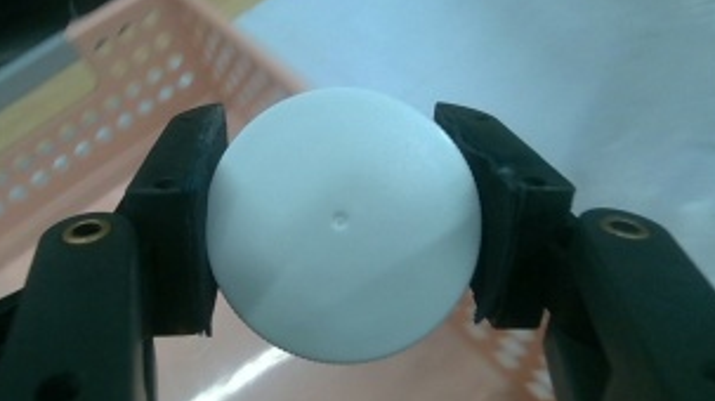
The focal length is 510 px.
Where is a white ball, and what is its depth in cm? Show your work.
Position in the image: (345, 196)
Edges: (344, 90), (344, 362)
Size in the image = 362 − 90 = 272 px
Physical size ≈ 4.8 cm
Distance from the camera = focal length × physical size / size in the image = 510 × 4.8 / 272 = 9.0 cm
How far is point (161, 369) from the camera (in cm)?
24.0
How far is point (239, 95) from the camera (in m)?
0.29
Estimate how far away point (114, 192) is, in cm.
31.1
